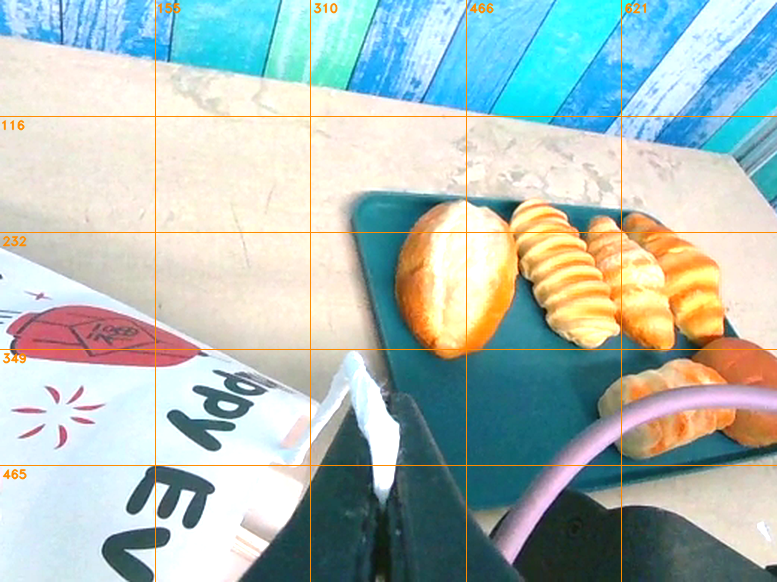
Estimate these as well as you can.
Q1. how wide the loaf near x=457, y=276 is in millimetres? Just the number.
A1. 94

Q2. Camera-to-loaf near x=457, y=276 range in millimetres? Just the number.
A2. 430

